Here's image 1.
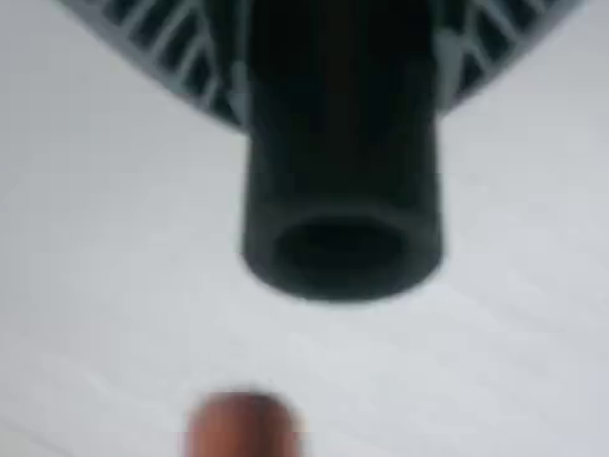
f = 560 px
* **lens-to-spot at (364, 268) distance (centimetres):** 9.3
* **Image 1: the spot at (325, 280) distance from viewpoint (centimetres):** 9.3
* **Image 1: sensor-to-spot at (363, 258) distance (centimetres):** 9.3
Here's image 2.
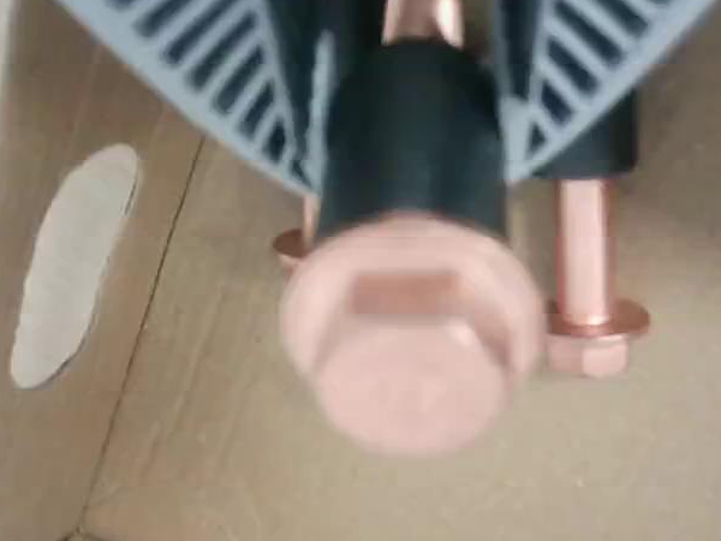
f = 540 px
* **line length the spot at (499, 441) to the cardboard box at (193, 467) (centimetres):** 9.8
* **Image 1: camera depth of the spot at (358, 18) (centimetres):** 8.5
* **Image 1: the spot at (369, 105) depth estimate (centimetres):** 8.1
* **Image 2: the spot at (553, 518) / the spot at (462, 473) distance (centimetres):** 3.0
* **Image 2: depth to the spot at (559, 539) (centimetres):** 16.9
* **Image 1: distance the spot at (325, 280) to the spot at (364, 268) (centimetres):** 0.7
